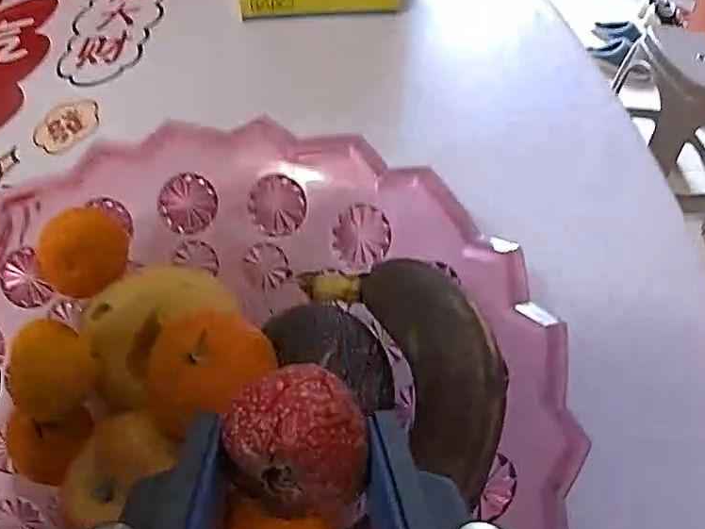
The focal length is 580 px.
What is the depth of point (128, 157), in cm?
26.2
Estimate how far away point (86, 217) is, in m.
0.233
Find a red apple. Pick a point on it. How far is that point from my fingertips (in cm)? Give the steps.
Where the fingertips would meet: at (297, 436), depth ≈ 12.9 cm
Red apple: at (293, 430), depth ≈ 10.5 cm
Forward = object depth - fingertip depth = 10.5 - 12.9 = -2.4 cm
Right of the fingertips ≈ -0.1 cm
Down from the fingertips ≈ -0.8 cm
Distance = √(forward² + right² + down²) = √((-2.4)² + (-0.1)² + (-0.8)²) = 2.5 cm
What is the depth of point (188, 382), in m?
0.170
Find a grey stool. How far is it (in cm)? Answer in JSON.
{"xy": [702, 86], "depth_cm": 91.8}
